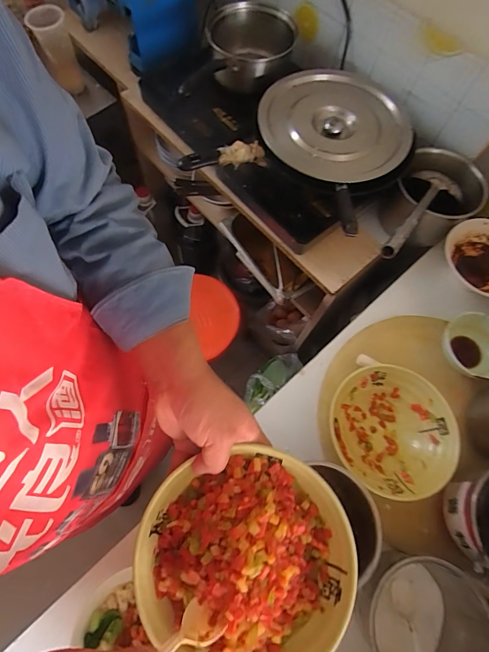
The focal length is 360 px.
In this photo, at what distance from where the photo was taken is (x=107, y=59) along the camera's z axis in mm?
894

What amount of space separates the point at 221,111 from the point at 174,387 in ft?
2.231

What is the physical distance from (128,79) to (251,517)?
101.8 cm

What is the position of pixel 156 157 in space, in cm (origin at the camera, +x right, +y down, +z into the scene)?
(-24.7, -47.0, 98.7)

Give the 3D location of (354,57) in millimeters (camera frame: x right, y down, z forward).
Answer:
(227, -558, 743)

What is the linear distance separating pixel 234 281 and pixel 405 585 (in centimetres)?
93.8

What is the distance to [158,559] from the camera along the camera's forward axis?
33.8cm

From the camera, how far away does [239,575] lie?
0.299 meters

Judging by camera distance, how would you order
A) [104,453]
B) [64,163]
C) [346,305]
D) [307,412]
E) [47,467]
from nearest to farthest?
[47,467]
[64,163]
[104,453]
[307,412]
[346,305]

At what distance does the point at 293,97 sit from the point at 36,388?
2.365ft

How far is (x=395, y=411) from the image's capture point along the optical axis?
604 mm

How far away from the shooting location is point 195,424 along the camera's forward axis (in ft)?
1.010

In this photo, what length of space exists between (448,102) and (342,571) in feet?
2.516

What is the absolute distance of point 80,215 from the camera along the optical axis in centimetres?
33.1

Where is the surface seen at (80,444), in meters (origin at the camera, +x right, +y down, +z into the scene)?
(-0.126, 0.091, 0.275)

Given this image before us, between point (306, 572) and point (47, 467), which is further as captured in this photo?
point (306, 572)

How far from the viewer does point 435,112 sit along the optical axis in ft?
2.256

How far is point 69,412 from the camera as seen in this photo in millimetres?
263

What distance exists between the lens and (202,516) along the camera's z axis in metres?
0.332

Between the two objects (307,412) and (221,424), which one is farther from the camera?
(307,412)

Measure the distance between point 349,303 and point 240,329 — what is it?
1.567 feet

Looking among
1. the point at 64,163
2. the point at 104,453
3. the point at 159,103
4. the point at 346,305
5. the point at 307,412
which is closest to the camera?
the point at 64,163

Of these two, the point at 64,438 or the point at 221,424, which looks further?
the point at 221,424
